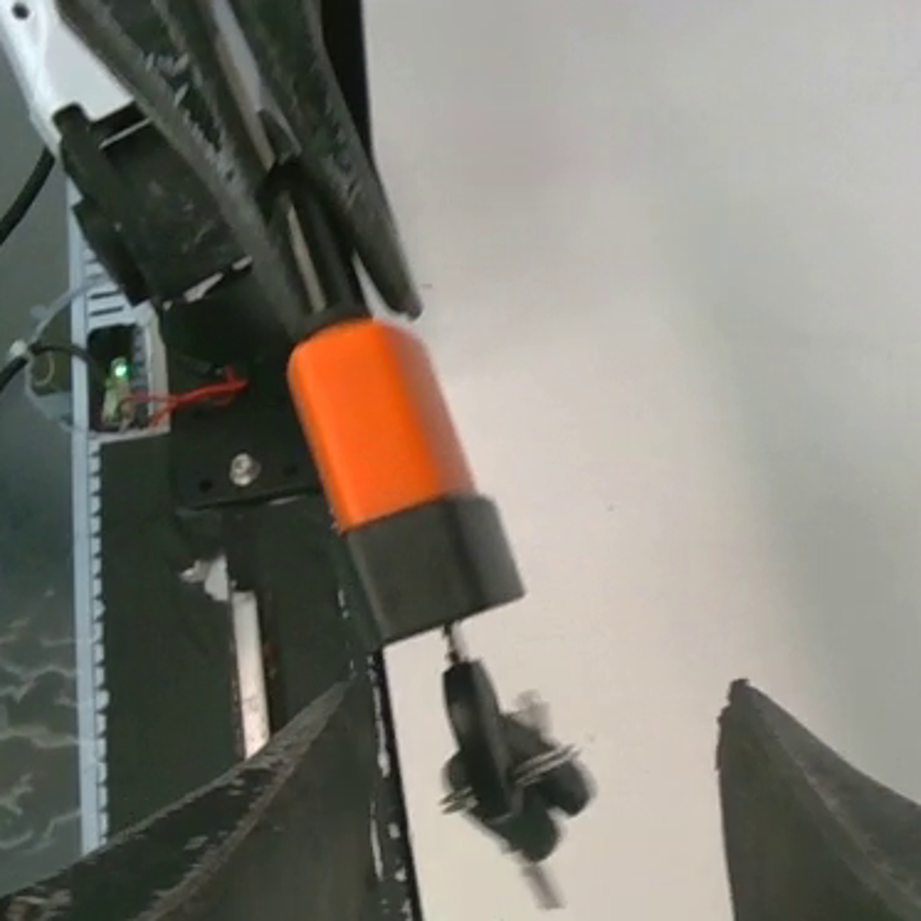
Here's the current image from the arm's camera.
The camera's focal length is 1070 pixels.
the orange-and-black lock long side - 4 cm
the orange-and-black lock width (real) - 2 cm
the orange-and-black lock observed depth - 14 cm
